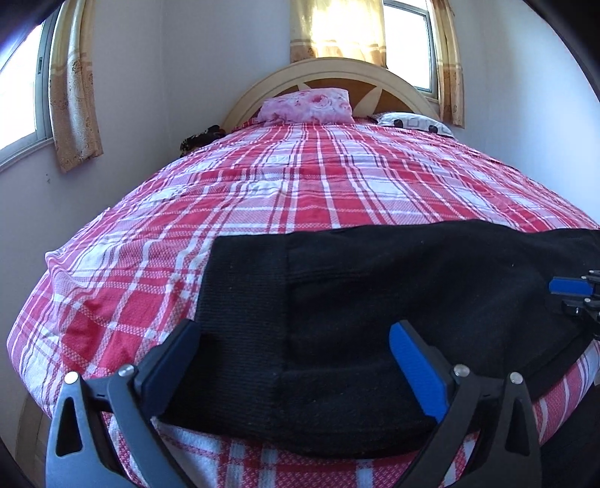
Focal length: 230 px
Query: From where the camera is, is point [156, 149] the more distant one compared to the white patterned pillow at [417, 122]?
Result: yes
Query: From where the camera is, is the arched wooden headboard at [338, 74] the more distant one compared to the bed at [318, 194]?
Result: yes
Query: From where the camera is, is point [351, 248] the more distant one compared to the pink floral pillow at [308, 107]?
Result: no
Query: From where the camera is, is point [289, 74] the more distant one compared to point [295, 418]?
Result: yes
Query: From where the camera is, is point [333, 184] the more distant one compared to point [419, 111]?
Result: no
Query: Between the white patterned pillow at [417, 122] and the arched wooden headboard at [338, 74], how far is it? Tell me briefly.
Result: About 69.0 cm apart.
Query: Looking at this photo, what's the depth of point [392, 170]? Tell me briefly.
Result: Approximately 35.0 cm.
